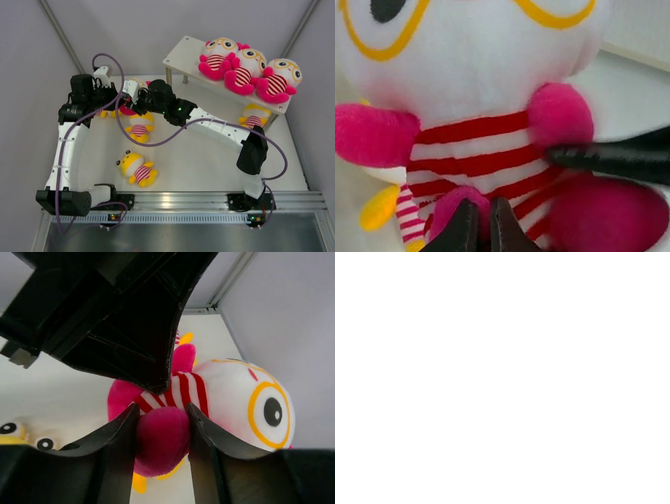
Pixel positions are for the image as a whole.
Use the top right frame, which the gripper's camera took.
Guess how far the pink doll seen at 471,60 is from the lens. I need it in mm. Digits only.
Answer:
135
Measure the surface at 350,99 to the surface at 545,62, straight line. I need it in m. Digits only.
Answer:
0.328
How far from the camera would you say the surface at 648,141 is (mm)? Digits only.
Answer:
147
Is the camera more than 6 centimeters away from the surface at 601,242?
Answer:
yes
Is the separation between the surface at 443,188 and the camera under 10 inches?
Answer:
yes
